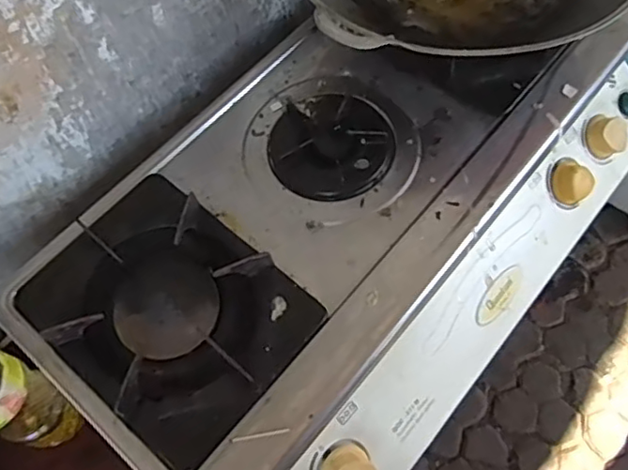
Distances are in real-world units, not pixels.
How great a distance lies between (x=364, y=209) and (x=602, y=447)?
101.3 cm

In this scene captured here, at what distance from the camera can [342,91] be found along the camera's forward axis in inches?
28.04

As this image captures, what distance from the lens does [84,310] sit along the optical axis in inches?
24.12

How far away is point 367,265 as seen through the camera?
614 mm

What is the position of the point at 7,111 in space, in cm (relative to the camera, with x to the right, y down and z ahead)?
(-29.3, -12.1, 60.9)

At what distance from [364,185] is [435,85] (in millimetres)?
153

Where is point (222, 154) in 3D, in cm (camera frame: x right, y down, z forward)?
(-10.1, -9.1, 69.1)

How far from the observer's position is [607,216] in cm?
150.9

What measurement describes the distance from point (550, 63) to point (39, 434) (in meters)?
0.694

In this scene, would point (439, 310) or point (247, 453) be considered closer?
point (247, 453)

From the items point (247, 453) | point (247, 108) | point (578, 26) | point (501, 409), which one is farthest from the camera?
point (501, 409)

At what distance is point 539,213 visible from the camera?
0.684 m

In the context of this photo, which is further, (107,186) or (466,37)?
(107,186)

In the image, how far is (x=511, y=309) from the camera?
66.8cm

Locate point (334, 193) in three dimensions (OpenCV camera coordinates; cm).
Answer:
(2.3, -4.5, 64.9)

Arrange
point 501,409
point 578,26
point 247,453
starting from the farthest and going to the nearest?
point 501,409
point 578,26
point 247,453

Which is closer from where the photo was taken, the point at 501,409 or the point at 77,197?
the point at 77,197

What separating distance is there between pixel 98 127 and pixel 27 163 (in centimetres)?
8.4

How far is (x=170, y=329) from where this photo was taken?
587 mm

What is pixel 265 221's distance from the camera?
2.119 feet

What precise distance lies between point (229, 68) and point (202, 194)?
209mm

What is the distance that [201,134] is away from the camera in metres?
0.708

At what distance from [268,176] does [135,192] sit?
14.3 centimetres
